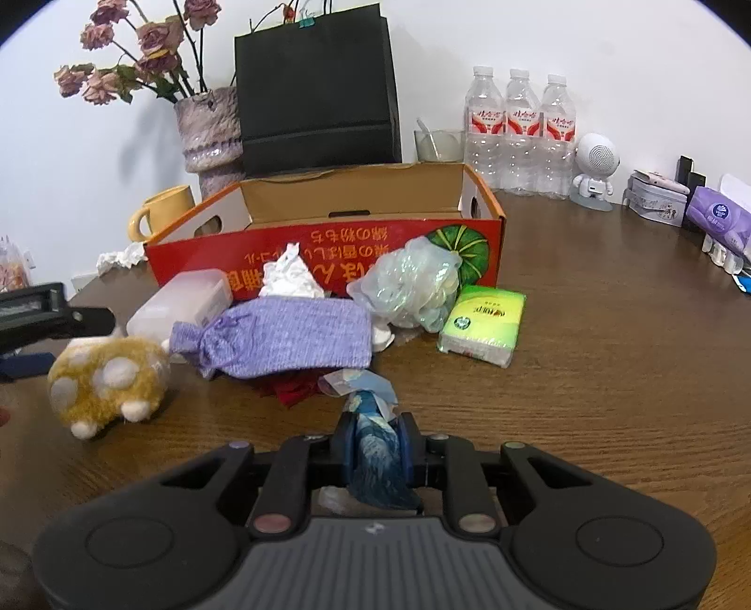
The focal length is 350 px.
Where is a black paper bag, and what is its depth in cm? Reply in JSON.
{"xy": [319, 94], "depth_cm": 43.3}
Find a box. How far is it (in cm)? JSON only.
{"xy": [329, 244], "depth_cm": 26.6}
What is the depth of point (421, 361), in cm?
23.3
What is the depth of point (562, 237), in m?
0.389
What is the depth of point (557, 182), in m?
0.507
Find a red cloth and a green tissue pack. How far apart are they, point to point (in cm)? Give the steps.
Red cloth: pixel (291, 392), depth: about 20.3 cm
Green tissue pack: pixel (484, 324), depth: about 22.5 cm
Offset across the image: about 12.9 cm
Depth offset = 22.5 - 20.3 = 2.2 cm
Straight-line distance = sqrt(offset across the image^2 + depth offset^2) = sqrt(12.9^2 + 2.2^2) = 13.1 cm
